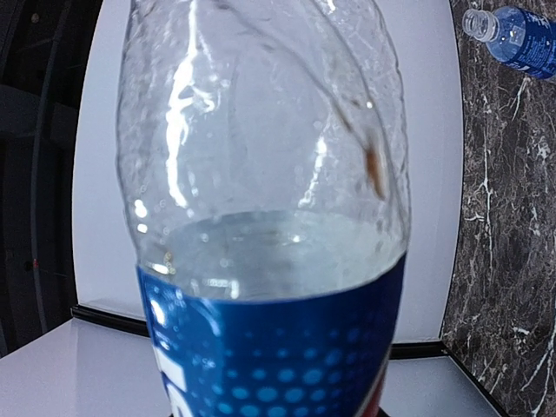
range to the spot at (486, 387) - 354 mm
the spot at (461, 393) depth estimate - 407 mm
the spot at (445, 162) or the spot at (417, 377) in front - the spot at (417, 377)
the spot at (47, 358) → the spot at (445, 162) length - 954 mm
